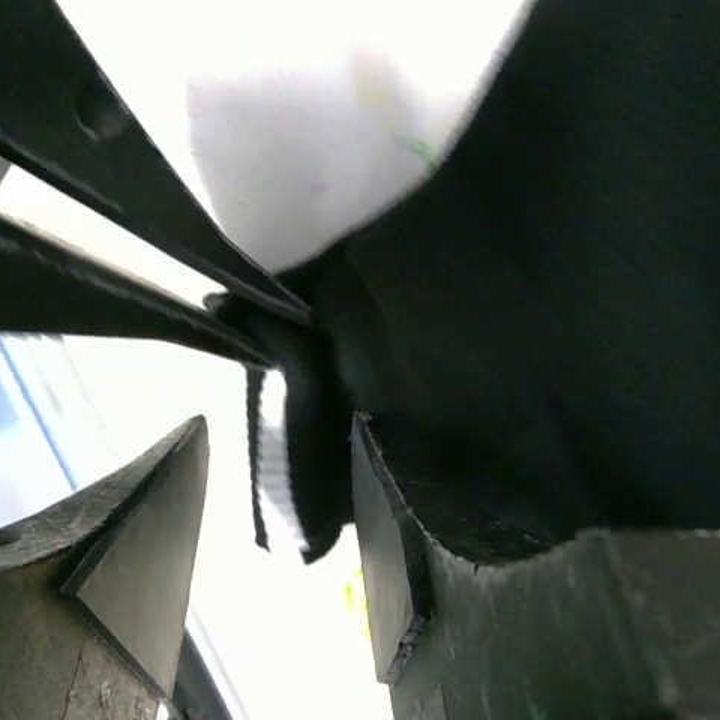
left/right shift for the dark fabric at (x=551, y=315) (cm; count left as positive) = -5.2
